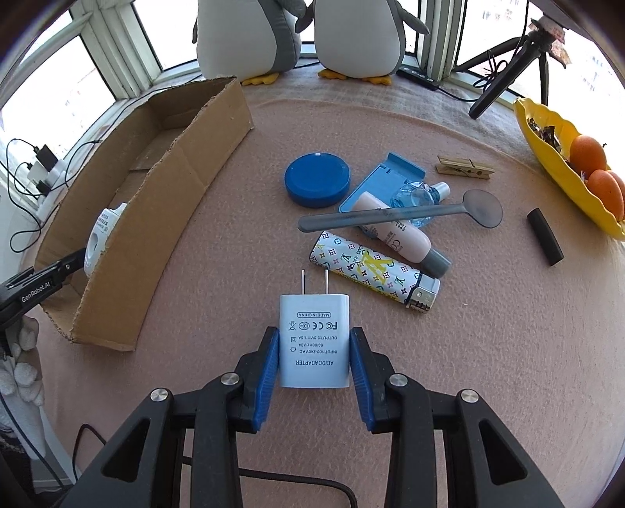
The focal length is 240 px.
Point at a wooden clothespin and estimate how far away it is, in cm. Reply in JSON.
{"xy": [464, 167], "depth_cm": 16.5}
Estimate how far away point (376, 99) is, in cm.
23.0
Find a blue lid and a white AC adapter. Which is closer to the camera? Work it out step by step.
Blue lid: pixel (317, 179), depth: about 16.6 cm
White AC adapter: pixel (314, 312), depth: about 11.3 cm
Compare the depths: 11.3 < 16.6
Answer: white AC adapter
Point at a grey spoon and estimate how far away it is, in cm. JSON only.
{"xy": [390, 215], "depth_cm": 13.4}
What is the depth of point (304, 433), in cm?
11.7
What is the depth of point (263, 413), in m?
0.072
